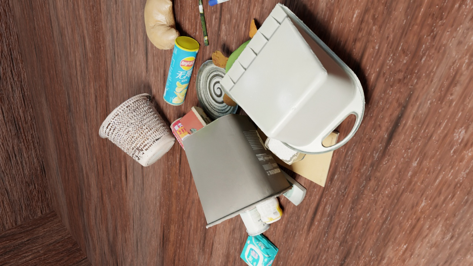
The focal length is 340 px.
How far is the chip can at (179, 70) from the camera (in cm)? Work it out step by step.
Edge pixels: (189, 36), (171, 105)
Physical size across the line of sight: about 21.4 cm
Size in the image = sqrt((189 - 171)^2 + (105 - 36)^2) = 71 px
Distance from the camera = focal length * physical size / size in the image = 340 * 21.4 / 71 = 102.5 cm
